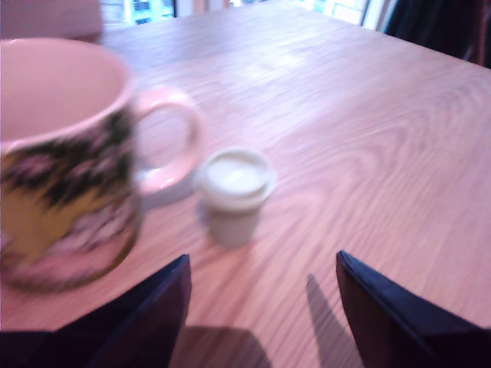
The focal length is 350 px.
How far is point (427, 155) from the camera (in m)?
0.259
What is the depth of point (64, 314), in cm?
14.4
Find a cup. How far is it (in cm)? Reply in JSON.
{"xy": [72, 110], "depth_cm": 16.7}
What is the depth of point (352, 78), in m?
0.358
